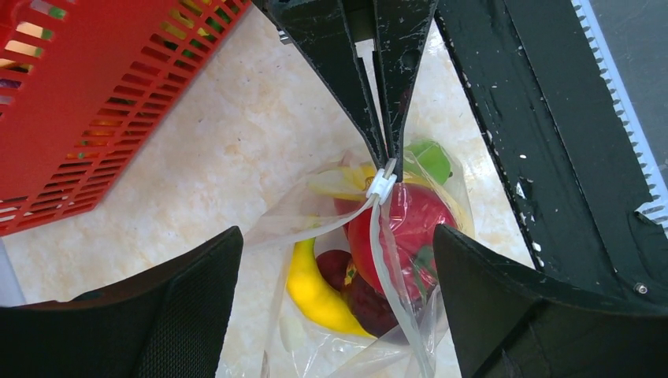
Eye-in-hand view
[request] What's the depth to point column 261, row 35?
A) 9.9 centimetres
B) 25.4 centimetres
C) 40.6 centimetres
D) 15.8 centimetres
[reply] C
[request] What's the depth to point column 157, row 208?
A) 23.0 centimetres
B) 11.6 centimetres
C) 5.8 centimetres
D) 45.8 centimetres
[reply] D
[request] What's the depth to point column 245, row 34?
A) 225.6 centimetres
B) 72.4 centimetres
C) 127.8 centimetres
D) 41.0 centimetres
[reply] D
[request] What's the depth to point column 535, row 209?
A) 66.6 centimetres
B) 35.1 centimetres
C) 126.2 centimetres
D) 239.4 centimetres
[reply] B
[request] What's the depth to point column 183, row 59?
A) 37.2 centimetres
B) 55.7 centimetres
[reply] A
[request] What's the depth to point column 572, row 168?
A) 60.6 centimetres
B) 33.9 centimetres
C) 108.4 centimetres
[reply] B
